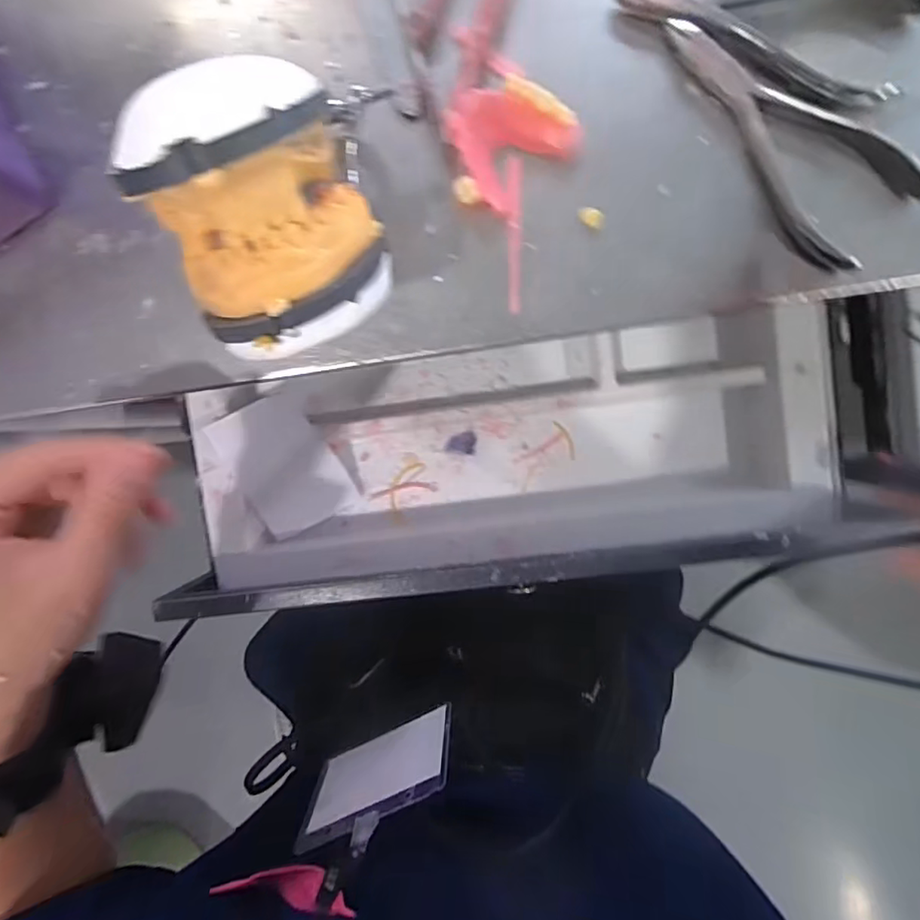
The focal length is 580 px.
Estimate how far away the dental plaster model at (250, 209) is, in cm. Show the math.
Opposite edges: (184, 65), (323, 344)
True size ~ 10.4 cm
Size in the image = sqrt((323 - 184)**2 + (344 - 65)**2) = 312 px
Depth = focal length * true size / size in the image = 580 * 10.4 / 312 = 19.3 cm
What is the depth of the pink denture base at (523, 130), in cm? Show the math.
Opposite edges: (480, 194), (574, 113)
True size ~ 5.5 cm
Size in the image = sqrt((574 - 480)**2 + (194 - 113)**2) = 124 px
Depth = focal length * true size / size in the image = 580 * 5.5 / 124 = 25.7 cm
